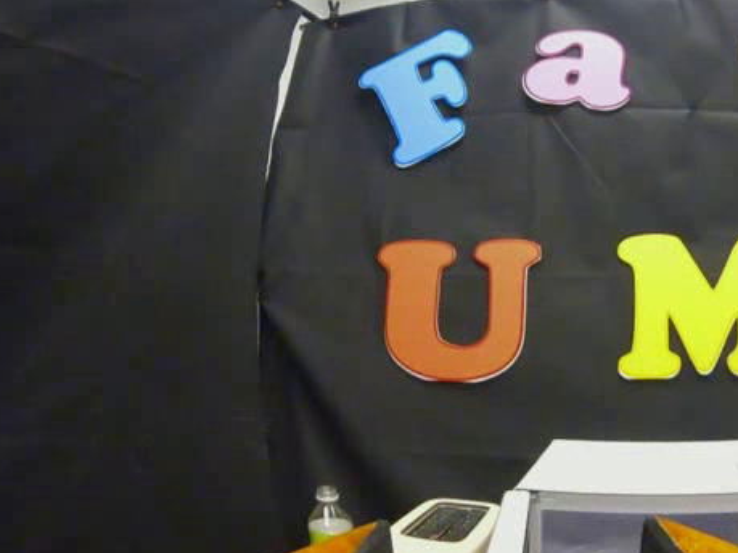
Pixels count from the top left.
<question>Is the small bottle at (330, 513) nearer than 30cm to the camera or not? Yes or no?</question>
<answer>no</answer>
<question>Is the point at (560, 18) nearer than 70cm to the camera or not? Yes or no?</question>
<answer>no</answer>
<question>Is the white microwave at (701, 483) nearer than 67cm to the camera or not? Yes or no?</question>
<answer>yes</answer>
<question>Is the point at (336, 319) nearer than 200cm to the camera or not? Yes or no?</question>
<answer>yes</answer>
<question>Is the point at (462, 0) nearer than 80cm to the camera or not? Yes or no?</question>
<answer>no</answer>
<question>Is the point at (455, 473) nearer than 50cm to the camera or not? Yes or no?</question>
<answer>no</answer>
